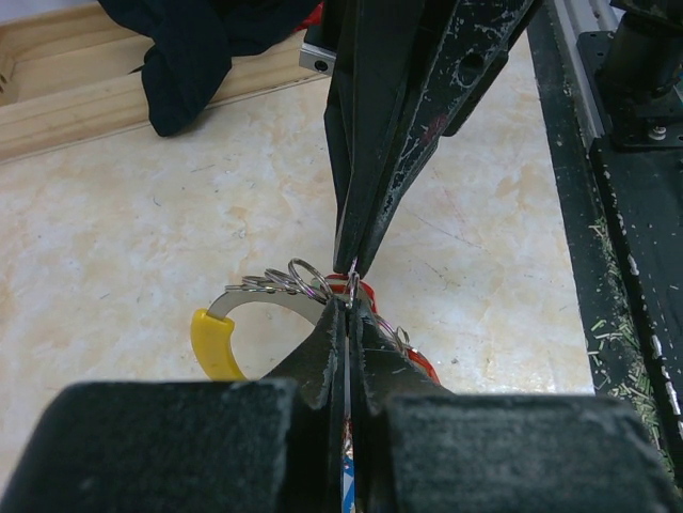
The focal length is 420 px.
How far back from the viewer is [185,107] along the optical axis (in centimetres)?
42.3

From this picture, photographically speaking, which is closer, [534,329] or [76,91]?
[534,329]

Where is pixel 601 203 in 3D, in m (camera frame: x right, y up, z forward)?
(0.222, 0.047, 0.361)

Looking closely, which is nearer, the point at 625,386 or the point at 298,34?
the point at 625,386

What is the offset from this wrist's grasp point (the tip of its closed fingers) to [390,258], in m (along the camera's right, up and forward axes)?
(0.033, 0.018, 0.181)

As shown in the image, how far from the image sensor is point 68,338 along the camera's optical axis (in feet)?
1.030

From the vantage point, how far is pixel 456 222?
0.344m

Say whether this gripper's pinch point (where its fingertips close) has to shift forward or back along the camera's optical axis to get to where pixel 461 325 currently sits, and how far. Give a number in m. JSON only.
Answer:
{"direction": "forward", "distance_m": 0.142}

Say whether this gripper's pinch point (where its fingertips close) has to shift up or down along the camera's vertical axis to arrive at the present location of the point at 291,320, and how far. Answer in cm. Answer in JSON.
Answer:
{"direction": "down", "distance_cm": 2.7}

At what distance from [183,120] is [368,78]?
36.2cm

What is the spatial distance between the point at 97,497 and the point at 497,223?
13.53 inches

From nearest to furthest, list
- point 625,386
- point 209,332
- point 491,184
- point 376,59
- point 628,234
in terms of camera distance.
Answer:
point 376,59, point 209,332, point 625,386, point 628,234, point 491,184

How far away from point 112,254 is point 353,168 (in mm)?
302

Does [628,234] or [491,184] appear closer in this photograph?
[628,234]

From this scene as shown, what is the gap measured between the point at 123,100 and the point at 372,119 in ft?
1.342

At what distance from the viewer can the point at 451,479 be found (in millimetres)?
30

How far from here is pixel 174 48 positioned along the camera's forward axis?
1.315ft

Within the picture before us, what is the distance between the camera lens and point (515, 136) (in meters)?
0.399

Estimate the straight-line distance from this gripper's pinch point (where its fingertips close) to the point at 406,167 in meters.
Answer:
0.053

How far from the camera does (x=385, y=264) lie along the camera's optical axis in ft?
1.073

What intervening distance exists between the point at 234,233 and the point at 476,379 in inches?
8.89

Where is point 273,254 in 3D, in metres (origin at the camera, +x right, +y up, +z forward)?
(-0.060, 0.002, 0.342)

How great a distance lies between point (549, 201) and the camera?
348 mm

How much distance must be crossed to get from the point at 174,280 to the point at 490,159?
0.297 meters

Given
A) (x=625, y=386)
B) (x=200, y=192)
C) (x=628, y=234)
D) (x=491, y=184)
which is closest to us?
(x=625, y=386)

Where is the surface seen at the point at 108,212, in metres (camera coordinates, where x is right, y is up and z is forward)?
(-0.226, 0.043, 0.391)

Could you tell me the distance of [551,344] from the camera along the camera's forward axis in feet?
0.908
